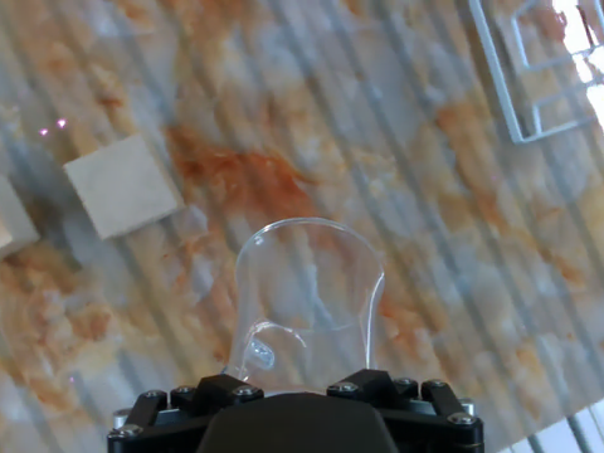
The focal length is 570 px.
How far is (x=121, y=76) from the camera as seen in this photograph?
0.466 meters

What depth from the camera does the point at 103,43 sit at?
465 millimetres

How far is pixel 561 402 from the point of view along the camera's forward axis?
0.509 meters

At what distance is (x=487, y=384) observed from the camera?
1.644 feet

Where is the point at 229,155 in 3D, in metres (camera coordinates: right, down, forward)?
(-0.061, -0.059, 0.476)

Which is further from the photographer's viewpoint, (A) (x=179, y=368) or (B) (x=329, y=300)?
(A) (x=179, y=368)

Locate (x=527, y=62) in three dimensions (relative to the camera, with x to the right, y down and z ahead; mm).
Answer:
(197, -143, 502)

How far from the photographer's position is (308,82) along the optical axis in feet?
1.583

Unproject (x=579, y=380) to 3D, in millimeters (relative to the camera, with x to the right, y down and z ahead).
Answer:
(248, 138, 510)

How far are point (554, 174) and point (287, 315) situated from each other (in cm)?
26.9

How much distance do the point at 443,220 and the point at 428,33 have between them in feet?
0.530

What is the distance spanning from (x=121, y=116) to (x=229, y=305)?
0.179 m

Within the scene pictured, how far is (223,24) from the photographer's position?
18.67 inches

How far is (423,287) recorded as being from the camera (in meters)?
0.495

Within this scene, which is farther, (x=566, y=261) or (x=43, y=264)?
(x=566, y=261)

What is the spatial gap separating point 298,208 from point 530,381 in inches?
10.12

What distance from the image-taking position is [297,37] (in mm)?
481

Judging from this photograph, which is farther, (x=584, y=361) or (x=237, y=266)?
(x=584, y=361)

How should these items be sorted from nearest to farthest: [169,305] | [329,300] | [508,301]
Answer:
[329,300] → [169,305] → [508,301]

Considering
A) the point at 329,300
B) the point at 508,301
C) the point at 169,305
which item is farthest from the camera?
the point at 508,301

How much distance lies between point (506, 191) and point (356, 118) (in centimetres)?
14.7

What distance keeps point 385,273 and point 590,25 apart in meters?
0.284

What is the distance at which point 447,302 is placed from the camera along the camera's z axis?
497 millimetres
